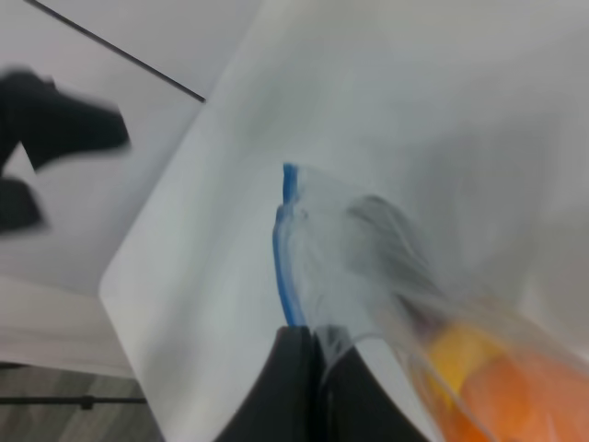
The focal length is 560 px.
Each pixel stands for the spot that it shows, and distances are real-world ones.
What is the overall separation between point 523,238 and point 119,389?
186.2cm

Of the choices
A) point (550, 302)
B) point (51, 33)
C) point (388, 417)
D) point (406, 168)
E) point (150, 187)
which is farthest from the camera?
point (150, 187)

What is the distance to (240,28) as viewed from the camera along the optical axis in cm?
79.2

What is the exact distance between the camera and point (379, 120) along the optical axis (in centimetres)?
54.5

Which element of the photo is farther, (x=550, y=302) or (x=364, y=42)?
(x=364, y=42)

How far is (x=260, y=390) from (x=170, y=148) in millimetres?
806

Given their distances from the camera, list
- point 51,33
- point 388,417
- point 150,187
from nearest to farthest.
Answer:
point 388,417
point 51,33
point 150,187

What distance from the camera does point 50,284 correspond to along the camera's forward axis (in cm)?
92.4

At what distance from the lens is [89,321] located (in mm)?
1012

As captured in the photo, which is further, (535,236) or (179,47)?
(179,47)

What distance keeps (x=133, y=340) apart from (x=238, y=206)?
23.2 centimetres

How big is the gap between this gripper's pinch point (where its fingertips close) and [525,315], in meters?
0.32

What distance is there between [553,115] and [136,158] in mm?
604

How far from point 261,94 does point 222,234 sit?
182 mm

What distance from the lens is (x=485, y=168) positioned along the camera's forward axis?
450 millimetres

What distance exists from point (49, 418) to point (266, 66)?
2039 millimetres

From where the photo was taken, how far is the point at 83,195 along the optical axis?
840 mm

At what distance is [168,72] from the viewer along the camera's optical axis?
78.0 cm

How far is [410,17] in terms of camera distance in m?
0.56

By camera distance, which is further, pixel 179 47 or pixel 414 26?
pixel 179 47

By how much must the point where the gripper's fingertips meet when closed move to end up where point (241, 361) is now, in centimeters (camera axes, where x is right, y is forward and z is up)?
(-5.9, 46.0, -11.4)

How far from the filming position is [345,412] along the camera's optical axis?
8.4 cm

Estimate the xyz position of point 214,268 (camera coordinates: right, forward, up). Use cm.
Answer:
(-9.6, 66.0, -5.5)

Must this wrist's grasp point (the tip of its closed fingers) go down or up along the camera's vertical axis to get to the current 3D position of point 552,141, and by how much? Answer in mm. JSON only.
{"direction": "up", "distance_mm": 89}

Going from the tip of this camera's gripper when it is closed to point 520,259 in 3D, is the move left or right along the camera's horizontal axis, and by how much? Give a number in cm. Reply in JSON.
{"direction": "right", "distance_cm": 15.9}

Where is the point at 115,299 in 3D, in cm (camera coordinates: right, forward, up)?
(-25.6, 79.8, -11.0)

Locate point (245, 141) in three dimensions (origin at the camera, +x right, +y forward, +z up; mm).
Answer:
(-64, 695, 100)
